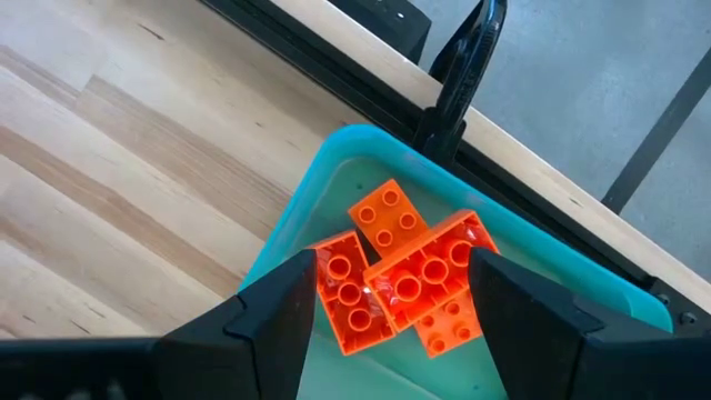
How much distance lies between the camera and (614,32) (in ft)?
3.555

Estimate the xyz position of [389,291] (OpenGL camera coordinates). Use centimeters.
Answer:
(1.4, -4.6, -18.3)

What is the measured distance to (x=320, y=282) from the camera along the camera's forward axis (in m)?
0.203

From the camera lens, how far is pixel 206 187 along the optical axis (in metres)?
0.220

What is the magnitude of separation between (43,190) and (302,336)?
0.222 meters

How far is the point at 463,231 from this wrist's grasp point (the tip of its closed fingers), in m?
0.084

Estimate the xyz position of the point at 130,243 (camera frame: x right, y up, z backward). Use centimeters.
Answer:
(-14.2, -2.7, -21.9)

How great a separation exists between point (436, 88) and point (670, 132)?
4.223 ft

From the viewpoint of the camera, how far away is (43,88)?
21.2 cm

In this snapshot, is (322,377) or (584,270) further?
(322,377)

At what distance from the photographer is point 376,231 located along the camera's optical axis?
201 mm

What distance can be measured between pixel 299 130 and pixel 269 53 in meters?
0.049

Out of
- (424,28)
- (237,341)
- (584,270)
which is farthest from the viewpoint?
(424,28)

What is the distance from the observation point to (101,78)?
213 mm

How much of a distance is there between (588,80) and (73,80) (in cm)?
126.1

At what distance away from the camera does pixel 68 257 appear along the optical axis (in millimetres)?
218

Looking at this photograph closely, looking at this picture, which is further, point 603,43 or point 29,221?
point 603,43

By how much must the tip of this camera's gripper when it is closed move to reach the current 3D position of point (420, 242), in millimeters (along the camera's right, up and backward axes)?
(18, -2, -71)

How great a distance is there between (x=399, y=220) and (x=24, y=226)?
0.225 m

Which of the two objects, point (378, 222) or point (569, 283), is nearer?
point (378, 222)

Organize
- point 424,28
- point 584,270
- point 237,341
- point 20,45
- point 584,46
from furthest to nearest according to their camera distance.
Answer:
point 584,46, point 424,28, point 20,45, point 584,270, point 237,341

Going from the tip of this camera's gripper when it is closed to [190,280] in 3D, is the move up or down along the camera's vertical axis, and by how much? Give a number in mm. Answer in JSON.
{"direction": "down", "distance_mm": 31}

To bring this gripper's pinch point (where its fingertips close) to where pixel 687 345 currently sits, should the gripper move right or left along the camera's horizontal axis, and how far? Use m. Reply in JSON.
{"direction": "right", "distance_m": 0.027}

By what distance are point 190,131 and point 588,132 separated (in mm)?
1198

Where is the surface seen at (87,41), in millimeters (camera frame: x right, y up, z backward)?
(-163, 94, -211)

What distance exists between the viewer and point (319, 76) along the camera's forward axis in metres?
0.204

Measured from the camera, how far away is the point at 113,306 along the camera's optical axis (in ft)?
0.725
